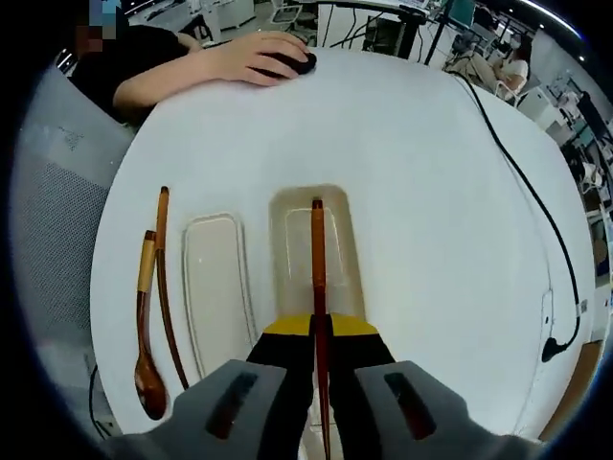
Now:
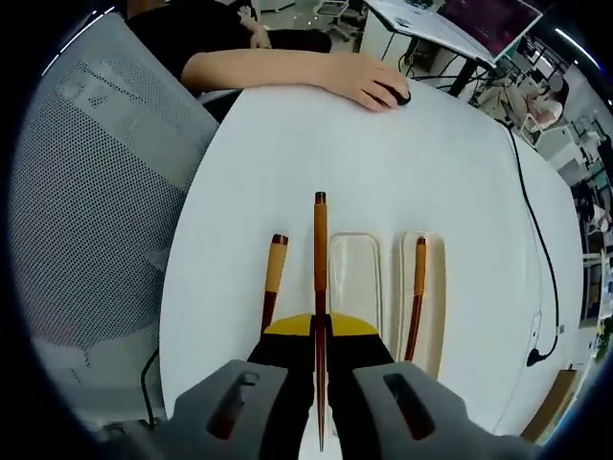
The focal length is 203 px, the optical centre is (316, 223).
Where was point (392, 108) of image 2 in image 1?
[290, 78]
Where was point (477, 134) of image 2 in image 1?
[413, 81]
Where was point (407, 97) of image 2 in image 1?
[306, 60]
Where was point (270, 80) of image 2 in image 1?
[175, 87]
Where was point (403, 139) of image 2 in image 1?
[295, 99]
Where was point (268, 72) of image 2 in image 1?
[172, 81]
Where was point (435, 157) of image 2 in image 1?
[339, 108]
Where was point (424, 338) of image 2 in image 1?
hidden
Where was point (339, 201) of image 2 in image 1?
[203, 181]
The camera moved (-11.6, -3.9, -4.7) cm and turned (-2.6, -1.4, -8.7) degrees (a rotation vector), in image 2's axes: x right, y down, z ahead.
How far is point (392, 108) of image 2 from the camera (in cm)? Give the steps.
Same point in image 1: (290, 78)
Lens distortion: too large to triangulate
Estimated depth ≈ 26.3 cm
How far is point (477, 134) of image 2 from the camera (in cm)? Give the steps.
Same point in image 1: (413, 81)
Lens distortion: too large to triangulate
Estimated depth ≈ 27.0 cm
